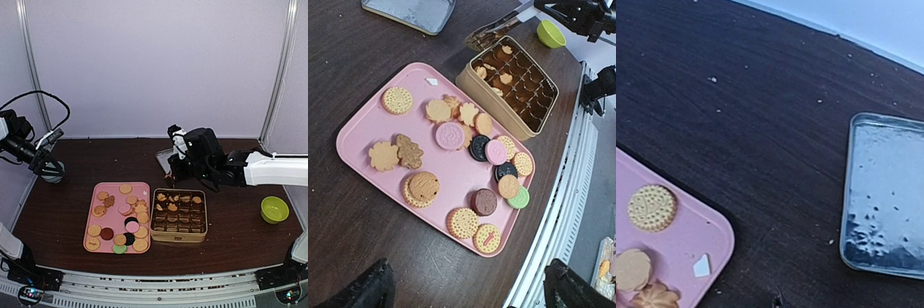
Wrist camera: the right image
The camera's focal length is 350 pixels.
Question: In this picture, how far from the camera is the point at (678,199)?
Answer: ~33 cm.

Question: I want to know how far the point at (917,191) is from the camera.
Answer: ~34 cm.

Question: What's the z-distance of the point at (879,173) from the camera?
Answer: ~36 cm.

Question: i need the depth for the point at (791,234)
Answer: ~32 cm.

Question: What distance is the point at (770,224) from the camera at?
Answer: ~33 cm.

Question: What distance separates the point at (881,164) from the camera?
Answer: ~36 cm.

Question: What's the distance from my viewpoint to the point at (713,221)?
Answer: ~32 cm.

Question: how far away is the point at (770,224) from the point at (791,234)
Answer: ~2 cm.

